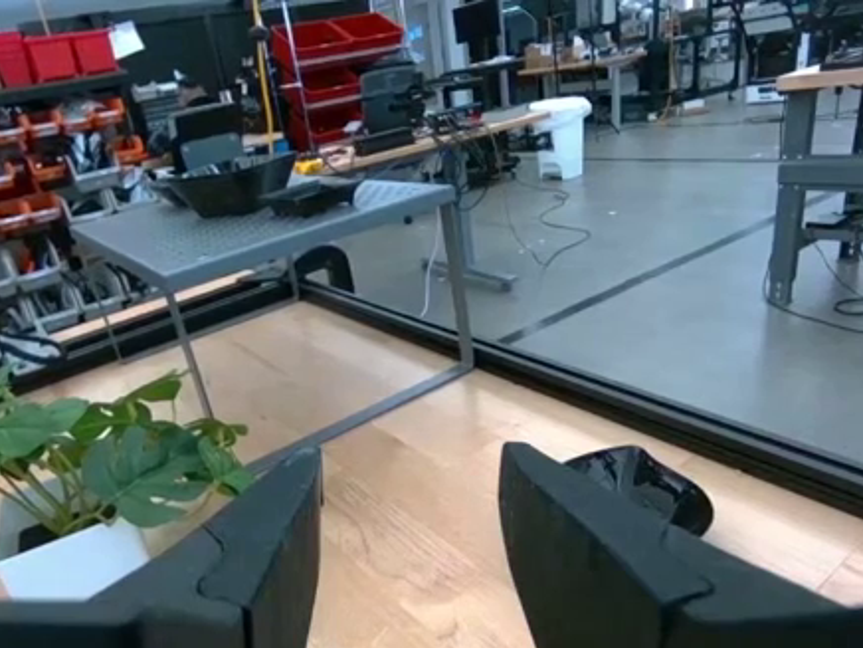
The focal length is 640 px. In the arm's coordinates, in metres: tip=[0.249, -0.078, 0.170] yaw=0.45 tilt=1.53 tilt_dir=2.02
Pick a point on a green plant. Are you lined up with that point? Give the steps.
Green plant: at (74, 466)
Spot straight below the gripper: below the image
Offset right in the image ≈ -0.160 m
Offset up in the image ≈ 0.174 m
Image right, in the arm's axes = (cos(yaw), sin(yaw)) = (cos(0.45), sin(0.45)) = (0.900, 0.435)
Image up, in the arm's axes = (-sin(yaw), cos(yaw)) = (-0.435, 0.900)
Move = offset right × image right + offset up × image up = -0.160 × (0.900, 0.435) + 0.174 × (-0.435, 0.900) = (-0.220, 0.087) m
Goal = tip + move = (0.249, -0.078) + (-0.220, 0.087) = (0.029, 0.009) m
Length of the move = √((-0.220)² + 0.087²) = 0.237 m
Lined up (within 0.02 m)? 0.237 ≥ 0.02, so no
